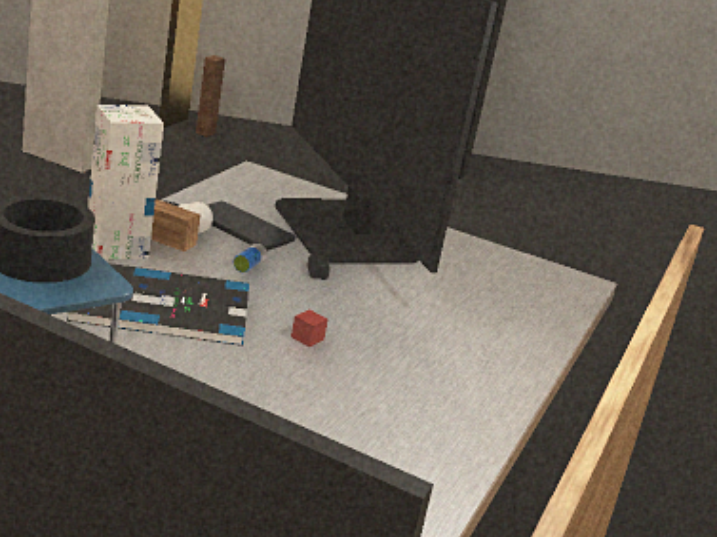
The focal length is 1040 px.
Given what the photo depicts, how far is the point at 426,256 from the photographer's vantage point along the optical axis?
1335 mm

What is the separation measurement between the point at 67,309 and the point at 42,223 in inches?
5.21

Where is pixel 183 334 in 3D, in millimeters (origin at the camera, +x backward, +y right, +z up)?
(-1212, -205, -77)

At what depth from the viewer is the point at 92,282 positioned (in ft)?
3.186

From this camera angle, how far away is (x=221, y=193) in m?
1.641

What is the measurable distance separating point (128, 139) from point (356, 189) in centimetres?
38.0

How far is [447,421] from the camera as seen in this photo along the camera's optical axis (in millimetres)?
1158

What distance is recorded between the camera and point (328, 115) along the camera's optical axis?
1630mm

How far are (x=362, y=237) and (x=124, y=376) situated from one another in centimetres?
80.1

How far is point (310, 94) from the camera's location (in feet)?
5.567

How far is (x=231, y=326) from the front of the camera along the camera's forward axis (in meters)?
1.232

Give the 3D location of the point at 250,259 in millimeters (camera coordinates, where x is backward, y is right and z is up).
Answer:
(-1387, -146, 12)

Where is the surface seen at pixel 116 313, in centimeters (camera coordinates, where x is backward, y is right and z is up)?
(-98.6, -23.2, -4.3)

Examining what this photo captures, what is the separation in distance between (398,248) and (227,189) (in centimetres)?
31.0

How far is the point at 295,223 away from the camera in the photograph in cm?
155.6

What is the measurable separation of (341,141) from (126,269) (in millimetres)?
429

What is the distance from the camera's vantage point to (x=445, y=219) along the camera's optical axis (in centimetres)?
129.8
